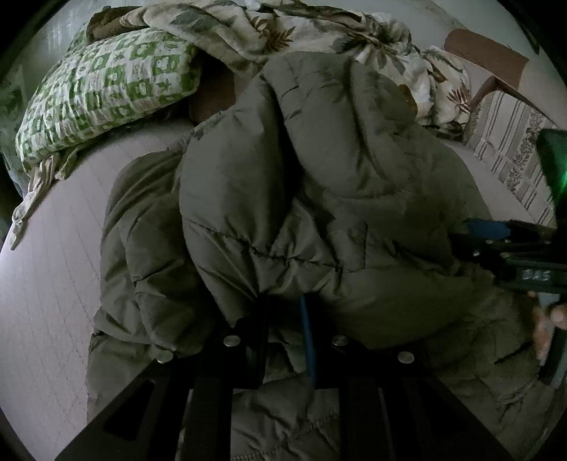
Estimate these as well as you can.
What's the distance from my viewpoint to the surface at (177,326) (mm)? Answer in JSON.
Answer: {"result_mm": 95}
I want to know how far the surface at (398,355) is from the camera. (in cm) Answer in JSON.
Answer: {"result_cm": 6.5}
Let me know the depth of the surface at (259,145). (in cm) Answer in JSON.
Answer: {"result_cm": 10.5}
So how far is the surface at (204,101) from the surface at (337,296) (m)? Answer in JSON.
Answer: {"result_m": 0.447}
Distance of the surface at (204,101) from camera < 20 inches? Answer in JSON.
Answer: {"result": true}
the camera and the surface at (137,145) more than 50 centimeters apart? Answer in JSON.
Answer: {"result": false}
